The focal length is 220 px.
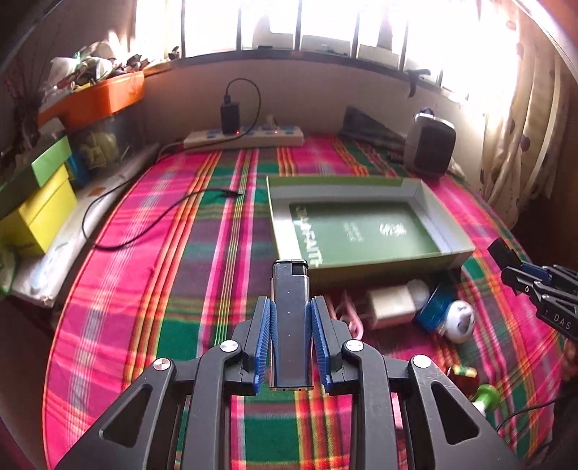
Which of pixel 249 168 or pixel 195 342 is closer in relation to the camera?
pixel 195 342

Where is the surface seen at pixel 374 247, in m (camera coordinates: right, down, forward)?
(0.097, 0.002, 0.239)

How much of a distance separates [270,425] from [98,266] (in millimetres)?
252

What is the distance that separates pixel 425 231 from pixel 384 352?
188mm

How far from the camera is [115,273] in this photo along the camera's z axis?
0.194 meters

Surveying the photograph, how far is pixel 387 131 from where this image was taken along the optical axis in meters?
0.464

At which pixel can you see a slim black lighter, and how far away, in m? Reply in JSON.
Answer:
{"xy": [289, 310], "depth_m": 0.115}

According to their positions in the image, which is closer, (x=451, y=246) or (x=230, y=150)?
(x=451, y=246)

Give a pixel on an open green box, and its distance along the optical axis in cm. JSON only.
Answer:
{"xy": [365, 231], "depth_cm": 25.6}

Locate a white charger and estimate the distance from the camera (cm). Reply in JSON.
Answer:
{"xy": [391, 307], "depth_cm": 16.7}

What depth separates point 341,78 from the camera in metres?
0.417

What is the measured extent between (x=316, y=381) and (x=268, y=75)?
0.567 meters

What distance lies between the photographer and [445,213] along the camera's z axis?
0.830ft

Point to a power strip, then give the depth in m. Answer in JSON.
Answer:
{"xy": [245, 137], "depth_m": 0.410}

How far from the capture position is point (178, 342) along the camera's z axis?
15.5 cm

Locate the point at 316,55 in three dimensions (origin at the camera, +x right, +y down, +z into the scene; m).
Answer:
(0.066, -0.444, 0.378)

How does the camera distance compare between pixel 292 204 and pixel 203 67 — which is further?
pixel 203 67

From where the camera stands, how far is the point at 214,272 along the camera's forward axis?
8.15 inches

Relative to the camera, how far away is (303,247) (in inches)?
9.16

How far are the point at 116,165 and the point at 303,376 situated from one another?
52.8 cm

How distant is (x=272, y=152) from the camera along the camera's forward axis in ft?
1.348

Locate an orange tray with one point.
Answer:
[97,97]
